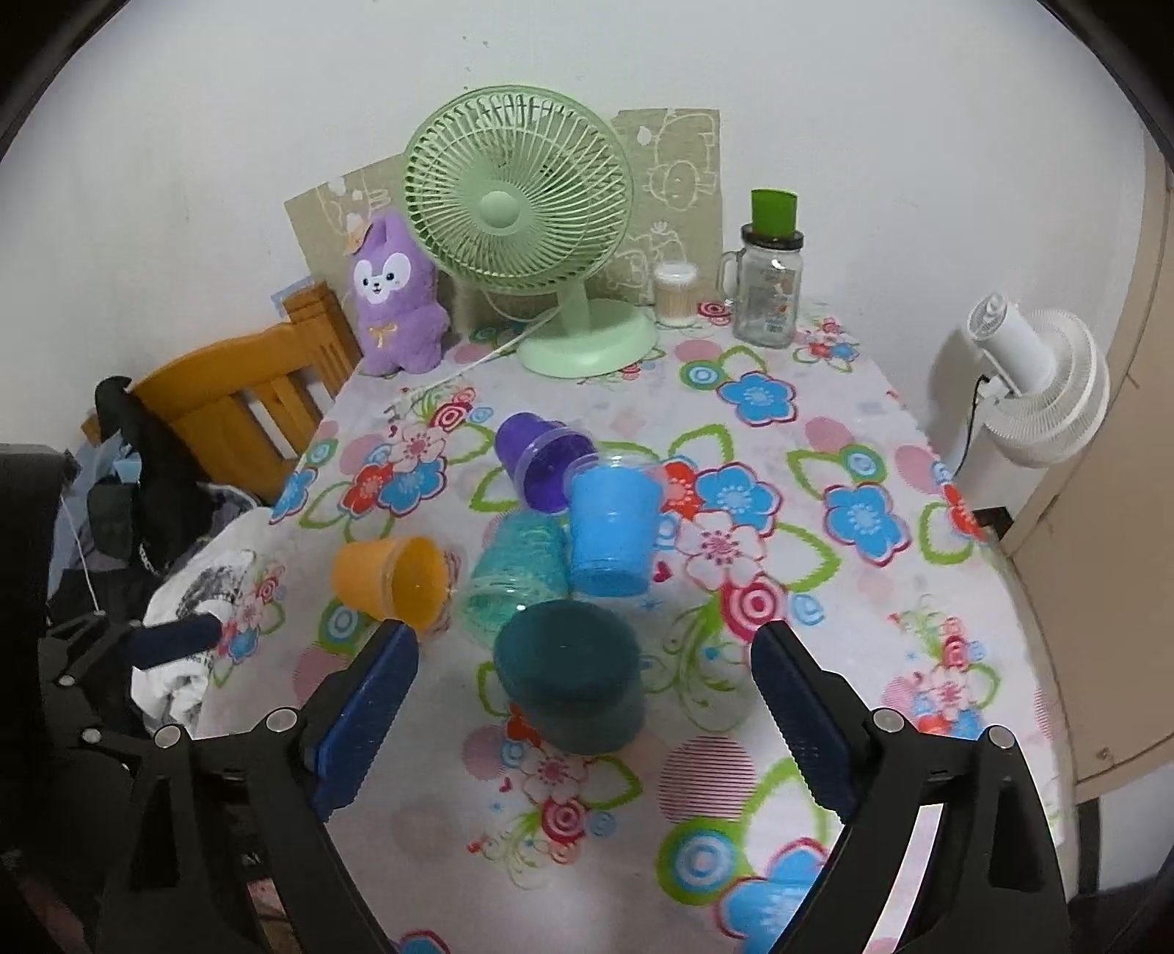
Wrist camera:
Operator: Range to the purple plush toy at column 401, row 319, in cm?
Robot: It's roughly 51.0 centimetres from the lens.
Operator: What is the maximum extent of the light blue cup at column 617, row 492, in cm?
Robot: Around 9.5 centimetres, longest side.
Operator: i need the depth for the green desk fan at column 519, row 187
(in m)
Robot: 0.299 metres or so.
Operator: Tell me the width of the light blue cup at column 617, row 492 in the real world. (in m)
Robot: Approximately 0.059 metres.
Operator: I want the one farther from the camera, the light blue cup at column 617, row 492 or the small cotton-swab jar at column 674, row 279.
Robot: The small cotton-swab jar lies farther out.
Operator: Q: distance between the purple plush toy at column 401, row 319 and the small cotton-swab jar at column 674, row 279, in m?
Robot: About 0.346 metres, straight-line.
